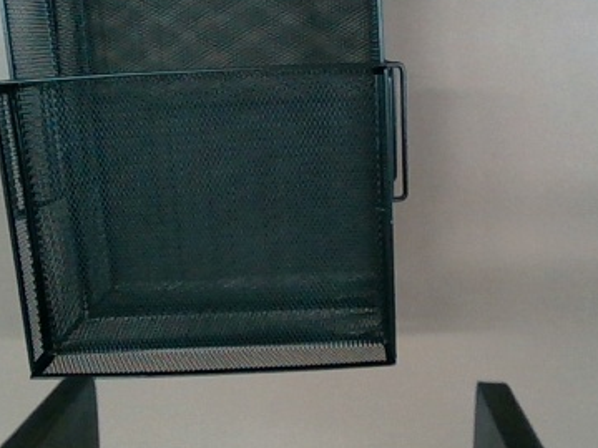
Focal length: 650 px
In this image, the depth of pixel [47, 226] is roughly 46.7 cm.
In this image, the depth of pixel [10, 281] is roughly 59.9 cm.
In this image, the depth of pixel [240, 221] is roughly 56.5 cm.
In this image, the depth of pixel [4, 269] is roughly 59.6 cm.
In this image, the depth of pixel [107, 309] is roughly 55.3 cm.
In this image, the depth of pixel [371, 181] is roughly 54.7 cm.
